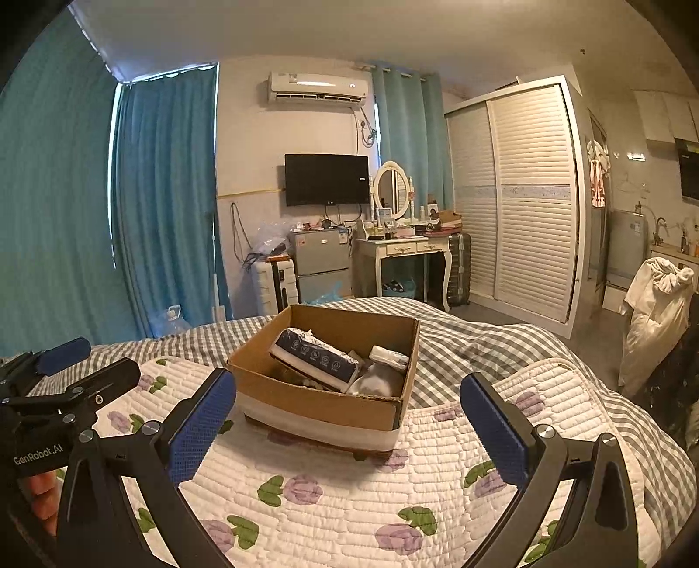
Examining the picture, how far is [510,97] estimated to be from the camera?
1.515 meters

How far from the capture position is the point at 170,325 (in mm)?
1423

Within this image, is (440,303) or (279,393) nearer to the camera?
(279,393)

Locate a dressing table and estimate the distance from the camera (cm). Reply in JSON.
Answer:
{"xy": [402, 249], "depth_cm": 206.5}

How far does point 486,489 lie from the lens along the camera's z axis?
192 mm

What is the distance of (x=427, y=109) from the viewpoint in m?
2.253

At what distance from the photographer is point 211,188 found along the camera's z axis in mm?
1852

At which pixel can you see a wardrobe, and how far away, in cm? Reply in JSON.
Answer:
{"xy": [524, 197], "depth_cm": 176.7}

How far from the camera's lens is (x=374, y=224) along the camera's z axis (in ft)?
7.279

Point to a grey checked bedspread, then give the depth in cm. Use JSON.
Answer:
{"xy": [481, 345], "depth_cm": 40.3}

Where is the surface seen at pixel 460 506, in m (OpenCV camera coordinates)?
(0.113, 0.217, 0.191)

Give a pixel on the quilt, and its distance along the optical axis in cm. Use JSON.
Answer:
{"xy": [350, 503], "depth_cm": 22.4}

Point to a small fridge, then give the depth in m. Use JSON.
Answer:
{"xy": [321, 262], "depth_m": 1.910}

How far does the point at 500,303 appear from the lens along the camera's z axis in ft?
7.282

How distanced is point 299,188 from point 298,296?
85.6cm

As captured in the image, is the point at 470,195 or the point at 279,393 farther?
the point at 470,195

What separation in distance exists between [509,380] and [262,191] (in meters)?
2.100

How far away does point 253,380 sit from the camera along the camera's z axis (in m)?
0.286

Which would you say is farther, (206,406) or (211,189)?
(211,189)

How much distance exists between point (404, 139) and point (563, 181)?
1490mm

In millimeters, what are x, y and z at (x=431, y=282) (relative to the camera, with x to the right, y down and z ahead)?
(801, -104, 2534)

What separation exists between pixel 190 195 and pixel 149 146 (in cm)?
62.6
